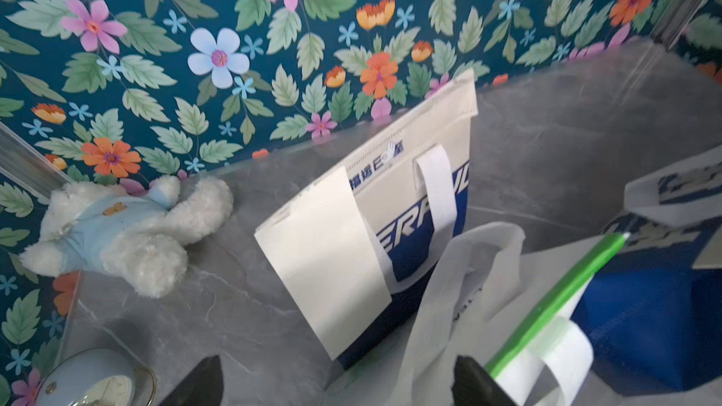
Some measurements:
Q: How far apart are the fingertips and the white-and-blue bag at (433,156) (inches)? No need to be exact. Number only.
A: 7
